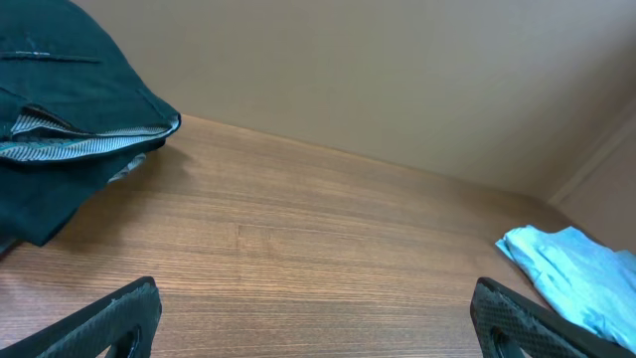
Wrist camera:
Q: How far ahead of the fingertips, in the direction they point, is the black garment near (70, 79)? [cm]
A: 23.9 centimetres.
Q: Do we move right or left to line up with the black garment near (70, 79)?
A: Left.
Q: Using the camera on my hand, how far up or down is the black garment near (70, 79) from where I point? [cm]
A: Up: 2.5 centimetres.
